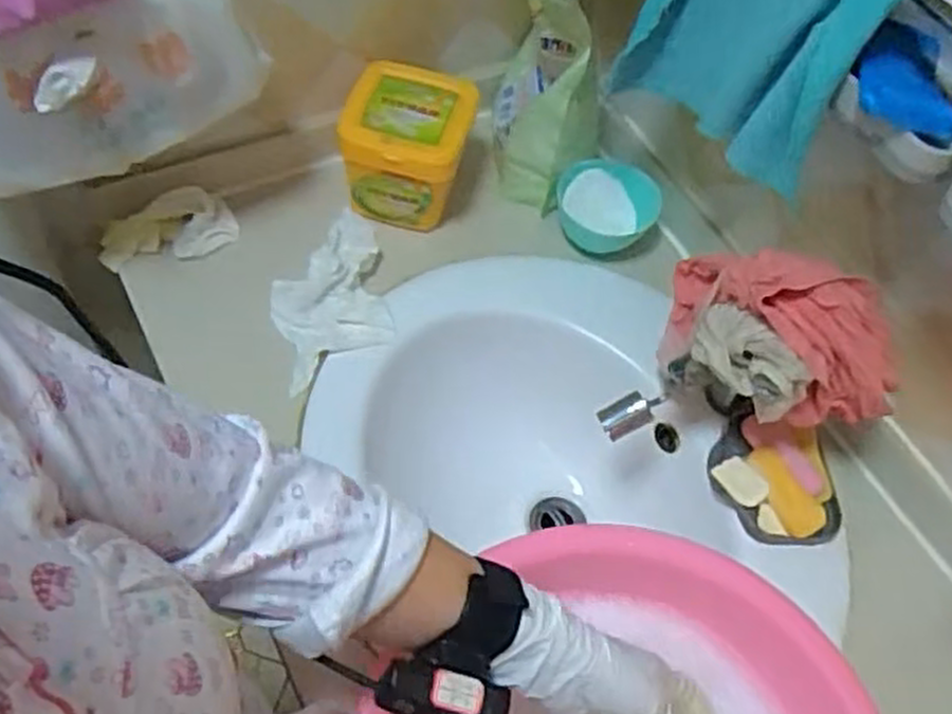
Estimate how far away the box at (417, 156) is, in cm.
84.7
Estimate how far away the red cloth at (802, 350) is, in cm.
64.5
